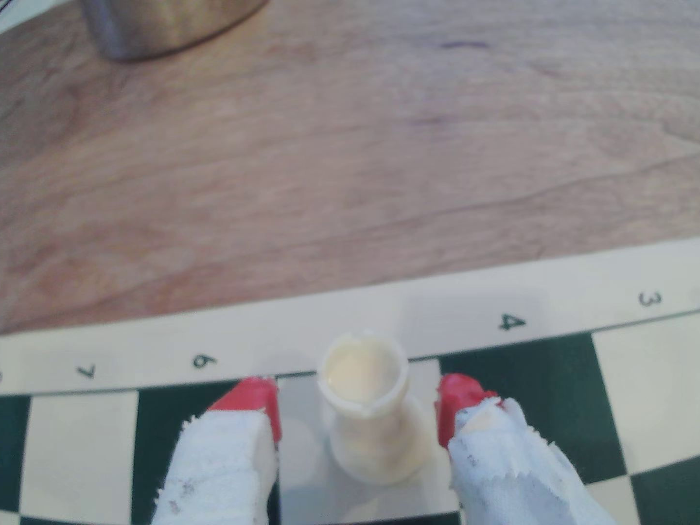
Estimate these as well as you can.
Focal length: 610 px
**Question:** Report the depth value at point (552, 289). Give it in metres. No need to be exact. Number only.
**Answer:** 0.14

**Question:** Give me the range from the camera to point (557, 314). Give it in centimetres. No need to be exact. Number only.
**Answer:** 14

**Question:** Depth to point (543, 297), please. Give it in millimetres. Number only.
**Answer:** 140

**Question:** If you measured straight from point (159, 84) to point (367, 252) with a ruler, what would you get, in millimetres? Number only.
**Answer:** 135

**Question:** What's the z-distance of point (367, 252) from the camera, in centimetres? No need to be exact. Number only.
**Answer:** 16

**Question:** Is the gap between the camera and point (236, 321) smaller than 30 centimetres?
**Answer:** yes

